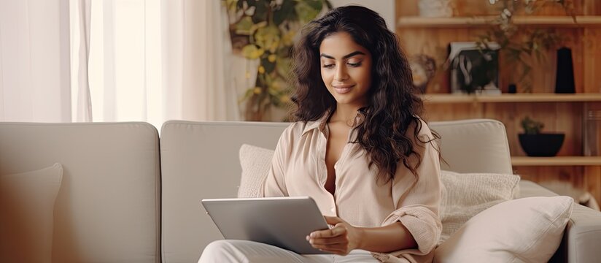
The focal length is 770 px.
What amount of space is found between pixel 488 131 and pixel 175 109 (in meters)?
1.74

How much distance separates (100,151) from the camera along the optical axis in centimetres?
245

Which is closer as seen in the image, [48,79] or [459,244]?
[459,244]

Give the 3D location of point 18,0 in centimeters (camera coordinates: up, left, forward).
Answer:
(52, 112, 305)

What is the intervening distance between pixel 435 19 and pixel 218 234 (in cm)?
236

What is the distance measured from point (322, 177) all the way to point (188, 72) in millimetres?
1964

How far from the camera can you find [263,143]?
8.19 feet

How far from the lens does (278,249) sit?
1.76 m

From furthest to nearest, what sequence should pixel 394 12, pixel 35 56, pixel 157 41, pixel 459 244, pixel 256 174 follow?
1. pixel 394 12
2. pixel 157 41
3. pixel 35 56
4. pixel 256 174
5. pixel 459 244

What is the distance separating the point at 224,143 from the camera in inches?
97.7

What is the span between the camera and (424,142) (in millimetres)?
1888

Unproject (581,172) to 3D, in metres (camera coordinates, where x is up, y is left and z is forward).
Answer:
(-0.24, -1.66, 4.56)

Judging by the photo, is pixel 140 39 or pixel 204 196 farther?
pixel 140 39

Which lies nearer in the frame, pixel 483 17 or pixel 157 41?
pixel 157 41

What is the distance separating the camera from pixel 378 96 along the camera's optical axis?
1.96 m

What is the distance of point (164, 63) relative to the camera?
3693mm

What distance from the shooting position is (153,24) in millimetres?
3666

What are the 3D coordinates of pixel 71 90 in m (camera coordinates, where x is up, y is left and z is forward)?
(0.17, 0.96, 3.24)

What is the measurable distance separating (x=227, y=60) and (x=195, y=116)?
0.48m

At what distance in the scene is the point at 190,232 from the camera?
2.39 m

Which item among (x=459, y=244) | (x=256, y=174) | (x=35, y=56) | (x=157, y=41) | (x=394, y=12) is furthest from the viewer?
(x=394, y=12)

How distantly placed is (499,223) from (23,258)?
4.50 feet

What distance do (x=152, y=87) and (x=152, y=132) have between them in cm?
118
